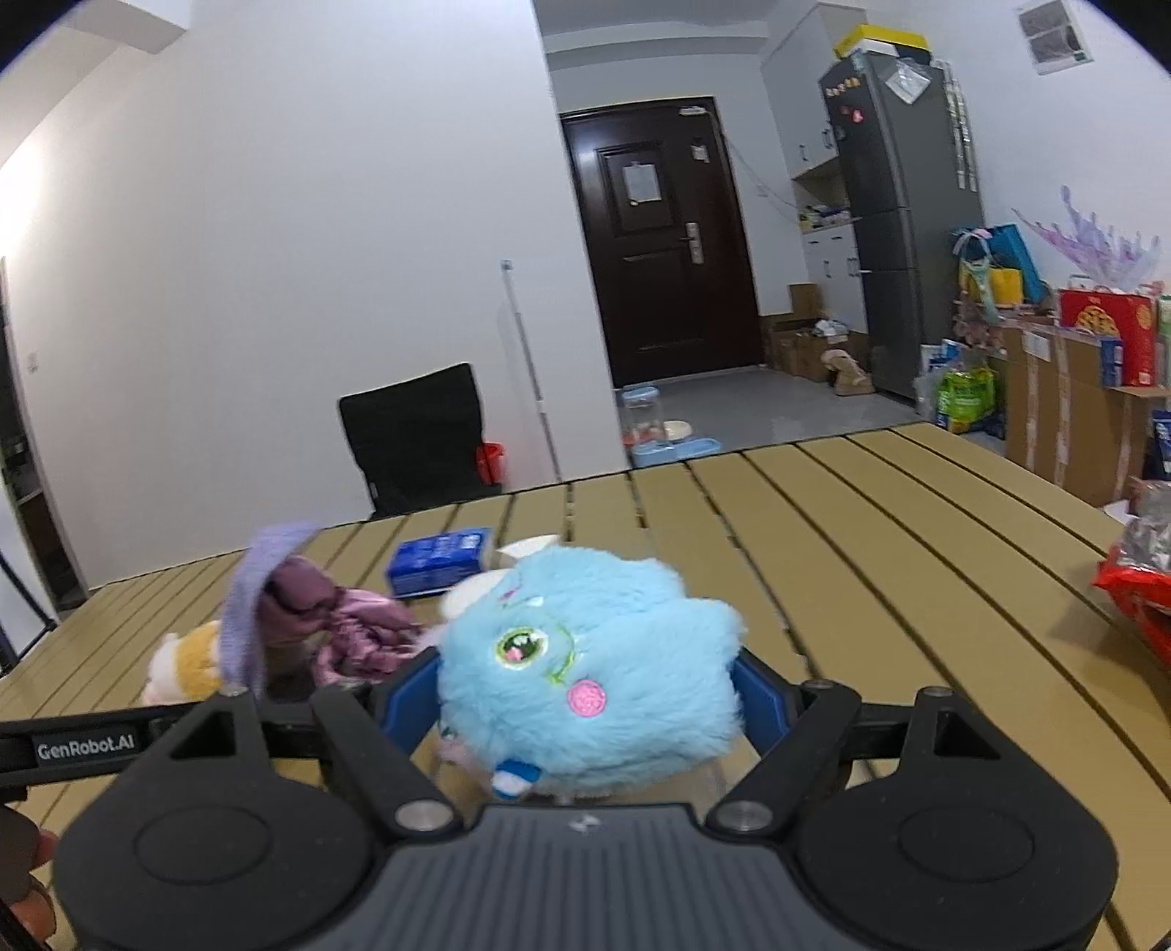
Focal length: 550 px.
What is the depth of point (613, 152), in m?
3.251
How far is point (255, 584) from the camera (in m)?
0.223
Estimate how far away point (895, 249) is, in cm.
200.2
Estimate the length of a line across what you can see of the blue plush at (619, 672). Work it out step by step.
Physical span ≈ 6.6 cm
Endpoints: (440, 672), (729, 672)
Span in pixels = 729 - 440 = 289 px
